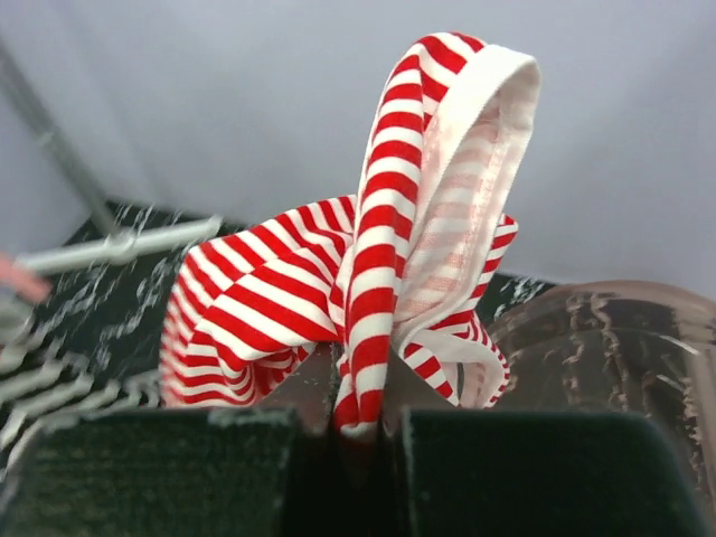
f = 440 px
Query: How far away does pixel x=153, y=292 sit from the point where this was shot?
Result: 76.5 cm
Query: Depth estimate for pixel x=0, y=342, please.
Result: 35.8 cm
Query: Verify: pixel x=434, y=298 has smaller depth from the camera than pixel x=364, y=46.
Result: yes
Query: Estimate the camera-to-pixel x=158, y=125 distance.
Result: 72.7 cm
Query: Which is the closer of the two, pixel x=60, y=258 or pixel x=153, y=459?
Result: pixel x=153, y=459
